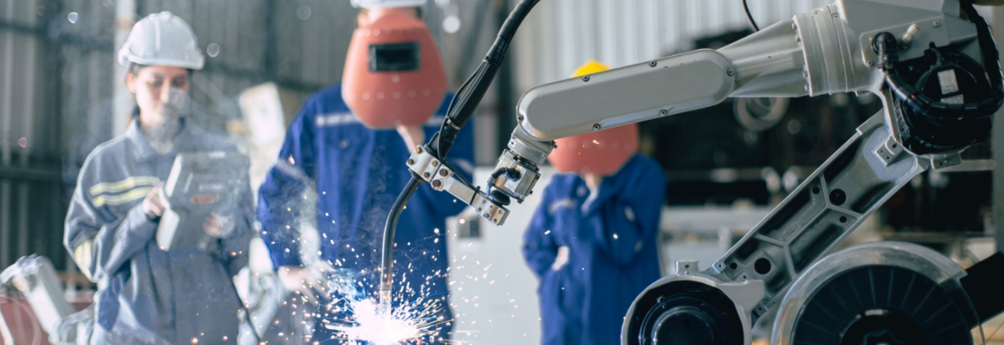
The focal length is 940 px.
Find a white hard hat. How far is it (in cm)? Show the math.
Pixel: (161, 43)
Edges: (126, 40), (198, 45)
Size in the image = √((198 − 126)² + (45 − 40)²) = 72 px
Actual size ≈ 22.4 cm
Distance from the camera = focal length × actual size / size in the image = 940 × 22.4 / 72 = 292.4 cm
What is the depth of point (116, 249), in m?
2.774
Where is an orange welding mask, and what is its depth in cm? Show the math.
Pixel: (393, 73)
Edges: (393, 126), (394, 13)
Size in the image = √((394 − 393)² + (126 − 13)²) = 113 px
Actual size ≈ 32.9 cm
Distance from the camera = focal length × actual size / size in the image = 940 × 32.9 / 113 = 273.7 cm
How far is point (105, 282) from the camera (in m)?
2.797
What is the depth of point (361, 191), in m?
2.754
